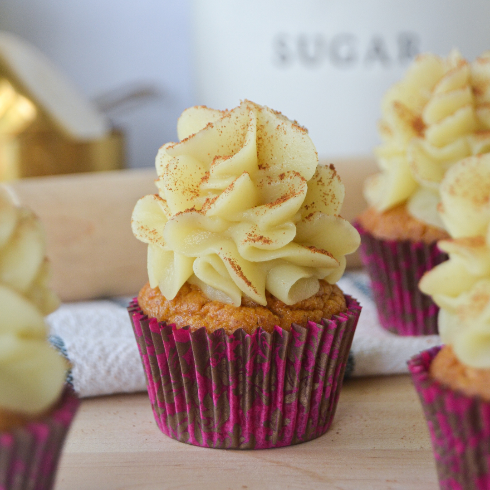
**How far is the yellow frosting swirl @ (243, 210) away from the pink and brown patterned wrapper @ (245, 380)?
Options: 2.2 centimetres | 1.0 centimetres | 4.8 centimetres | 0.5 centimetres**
4.8 centimetres

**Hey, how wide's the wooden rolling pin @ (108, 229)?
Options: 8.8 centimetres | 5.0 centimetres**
5.0 centimetres

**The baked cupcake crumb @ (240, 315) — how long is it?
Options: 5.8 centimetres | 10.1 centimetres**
5.8 centimetres

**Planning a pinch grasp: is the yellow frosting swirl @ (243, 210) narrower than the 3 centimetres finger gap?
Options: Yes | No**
No

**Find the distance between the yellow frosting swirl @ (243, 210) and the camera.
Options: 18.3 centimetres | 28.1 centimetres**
28.1 centimetres

